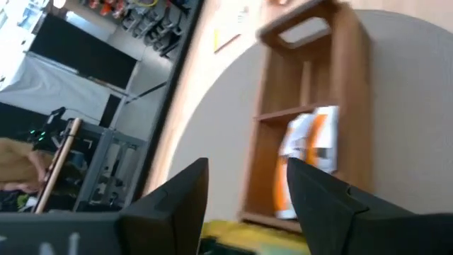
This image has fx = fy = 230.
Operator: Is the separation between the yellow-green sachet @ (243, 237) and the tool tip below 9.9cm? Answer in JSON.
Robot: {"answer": true}
